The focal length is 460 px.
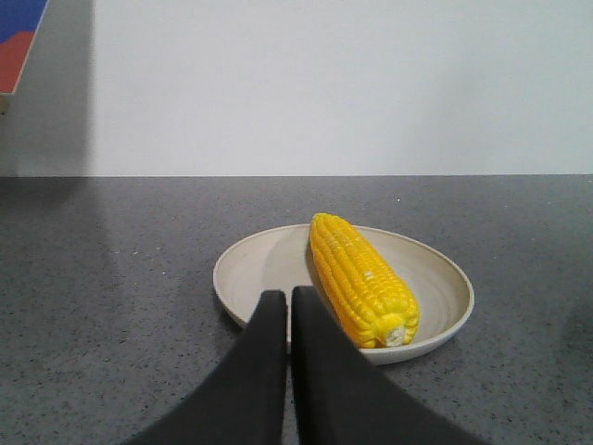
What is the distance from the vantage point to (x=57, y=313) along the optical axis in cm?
33.7

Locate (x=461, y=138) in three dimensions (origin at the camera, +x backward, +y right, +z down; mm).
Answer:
(-710, 272, -99)

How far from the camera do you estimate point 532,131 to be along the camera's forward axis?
2.351ft

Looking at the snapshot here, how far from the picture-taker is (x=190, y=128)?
668mm

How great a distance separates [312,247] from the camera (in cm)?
38.6

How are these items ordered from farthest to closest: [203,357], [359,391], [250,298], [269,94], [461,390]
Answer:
1. [269,94]
2. [250,298]
3. [203,357]
4. [461,390]
5. [359,391]

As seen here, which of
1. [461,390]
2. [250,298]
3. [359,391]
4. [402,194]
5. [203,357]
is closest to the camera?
[359,391]

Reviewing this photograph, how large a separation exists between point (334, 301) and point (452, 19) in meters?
0.51

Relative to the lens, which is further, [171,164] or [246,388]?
[171,164]

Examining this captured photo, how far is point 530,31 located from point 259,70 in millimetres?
395

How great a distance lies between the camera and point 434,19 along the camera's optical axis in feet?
2.12

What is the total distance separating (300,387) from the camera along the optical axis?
0.09 meters

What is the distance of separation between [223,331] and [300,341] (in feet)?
0.80

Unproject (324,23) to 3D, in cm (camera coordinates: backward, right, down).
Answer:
(-63.6, 5.4, -24.8)

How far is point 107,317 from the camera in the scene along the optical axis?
33.4 cm

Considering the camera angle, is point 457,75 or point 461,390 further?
point 457,75

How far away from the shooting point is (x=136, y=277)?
0.39 m

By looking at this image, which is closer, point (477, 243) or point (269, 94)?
point (477, 243)

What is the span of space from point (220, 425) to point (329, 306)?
28.9cm

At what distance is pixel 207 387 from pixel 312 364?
18mm

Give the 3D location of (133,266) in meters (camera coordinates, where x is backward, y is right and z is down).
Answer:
(-0.408, -0.135, 0.057)

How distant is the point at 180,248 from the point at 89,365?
169mm

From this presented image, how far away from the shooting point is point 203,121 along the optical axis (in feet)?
2.19
